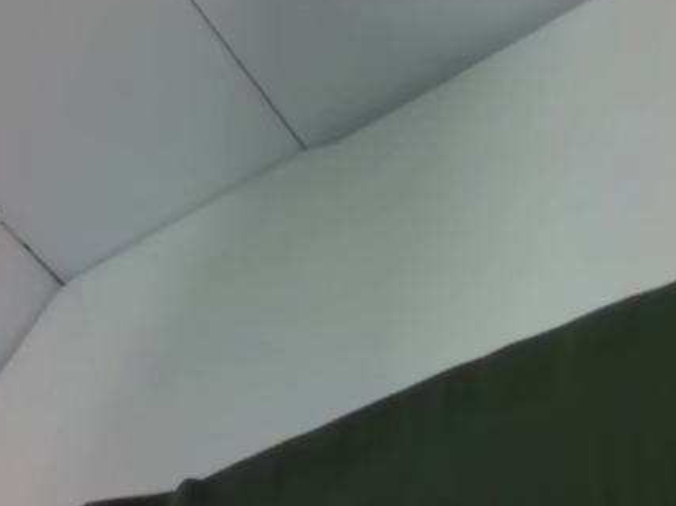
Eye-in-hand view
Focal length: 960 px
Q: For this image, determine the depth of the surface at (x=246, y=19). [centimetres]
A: 93.3 cm or so.
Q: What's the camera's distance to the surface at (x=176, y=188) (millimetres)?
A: Close to 1073 mm.
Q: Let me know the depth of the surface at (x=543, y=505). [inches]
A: I'd say 16.6 in.
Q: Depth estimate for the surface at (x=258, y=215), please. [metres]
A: Around 0.953 m.
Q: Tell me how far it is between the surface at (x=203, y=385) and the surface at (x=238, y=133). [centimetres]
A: My estimate is 35.8 cm.
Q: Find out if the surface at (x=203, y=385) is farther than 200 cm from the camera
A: No.
